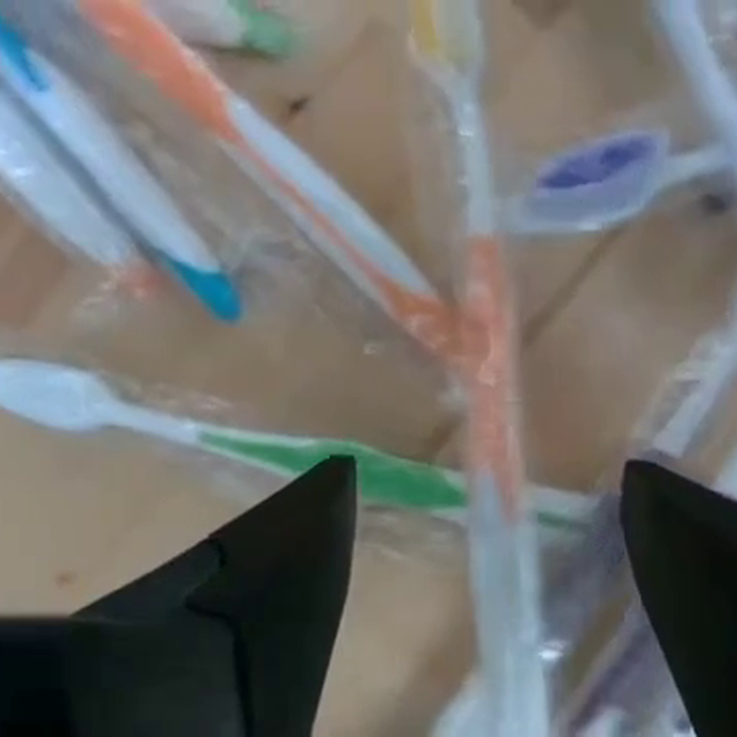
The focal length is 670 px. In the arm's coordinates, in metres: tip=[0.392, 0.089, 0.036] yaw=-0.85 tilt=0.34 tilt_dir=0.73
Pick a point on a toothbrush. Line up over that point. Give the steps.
Toothbrush: pixel (138, 197)
Where the gripper would land: (474, 446)
Error right in the image ~ -0.074 m
Error up in the image ~ 0.056 m
Image right, in the arm's axes = (cos(yaw), sin(yaw)) = (cos(-0.85), sin(-0.85)) = (0.660, -0.751)
Image up, in the arm's axes = (-sin(yaw), cos(yaw)) = (0.751, 0.660)
Move = error right * image right + error up * image up = -0.074 * (0.660, -0.751) + 0.056 * (0.751, 0.660) = (-0.007, 0.093) m
New position = tip + move = (0.392, 0.089) + (-0.007, 0.093) = (0.385, 0.182) m
Distance to move = sqrt((-0.007)**2 + 0.093**2) = 0.093 m
Already lined up (within 0.02 m)? 0.093 >= 0.02, so no
